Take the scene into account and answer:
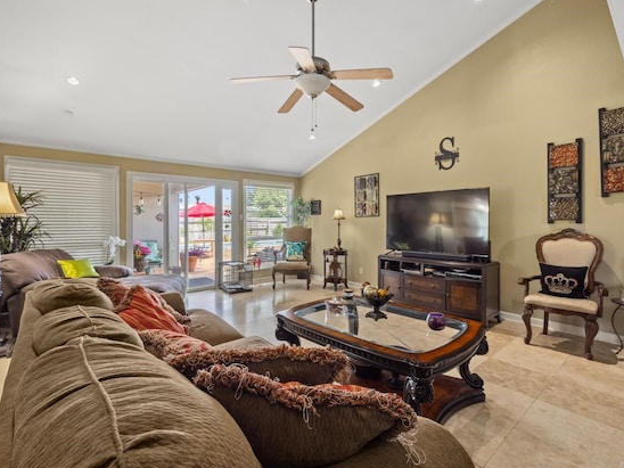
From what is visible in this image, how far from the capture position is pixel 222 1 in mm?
2843

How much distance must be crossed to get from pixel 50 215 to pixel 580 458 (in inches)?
241

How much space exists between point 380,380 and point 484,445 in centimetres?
73

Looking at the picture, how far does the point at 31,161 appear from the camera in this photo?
14.5 feet

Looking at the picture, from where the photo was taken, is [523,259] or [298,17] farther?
[523,259]

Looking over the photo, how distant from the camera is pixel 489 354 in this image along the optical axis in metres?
2.96

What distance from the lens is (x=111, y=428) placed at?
1.32ft

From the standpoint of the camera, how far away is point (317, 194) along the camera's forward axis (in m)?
6.82

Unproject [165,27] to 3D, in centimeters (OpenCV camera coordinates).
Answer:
(-139, -197, 301)

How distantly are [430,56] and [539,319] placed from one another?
3.60 meters

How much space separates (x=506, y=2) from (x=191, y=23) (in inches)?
136

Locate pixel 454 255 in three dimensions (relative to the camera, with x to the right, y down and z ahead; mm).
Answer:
(1880, 283, 4117)

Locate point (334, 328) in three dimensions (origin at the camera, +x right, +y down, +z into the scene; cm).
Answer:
(16, 68, 227)

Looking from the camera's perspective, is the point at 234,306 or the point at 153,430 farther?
the point at 234,306

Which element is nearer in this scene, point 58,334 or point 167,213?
point 58,334

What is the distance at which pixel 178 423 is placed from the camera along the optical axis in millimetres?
437

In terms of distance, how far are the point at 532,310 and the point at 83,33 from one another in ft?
16.8

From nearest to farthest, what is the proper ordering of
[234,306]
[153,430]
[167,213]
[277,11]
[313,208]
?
[153,430], [277,11], [234,306], [167,213], [313,208]

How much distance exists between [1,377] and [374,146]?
5.38m

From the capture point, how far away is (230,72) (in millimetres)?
3748

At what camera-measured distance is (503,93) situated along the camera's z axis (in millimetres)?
3950

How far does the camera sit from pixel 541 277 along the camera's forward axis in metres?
3.37

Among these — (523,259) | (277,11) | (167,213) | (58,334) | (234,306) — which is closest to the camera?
(58,334)
